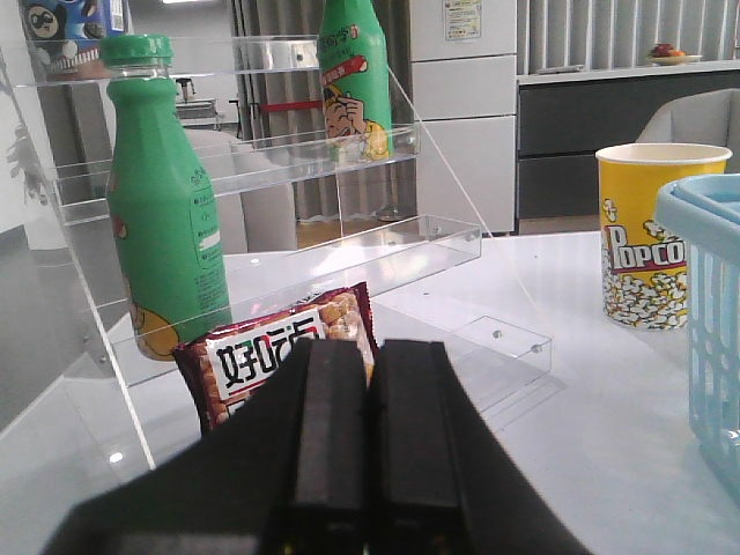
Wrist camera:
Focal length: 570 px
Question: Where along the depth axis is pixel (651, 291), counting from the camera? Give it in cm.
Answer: ~56.9 cm

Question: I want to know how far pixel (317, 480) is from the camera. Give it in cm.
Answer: ~7.4 cm

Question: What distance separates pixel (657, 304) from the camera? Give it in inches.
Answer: ~22.5 in

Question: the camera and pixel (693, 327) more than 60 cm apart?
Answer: no

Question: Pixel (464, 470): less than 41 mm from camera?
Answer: no

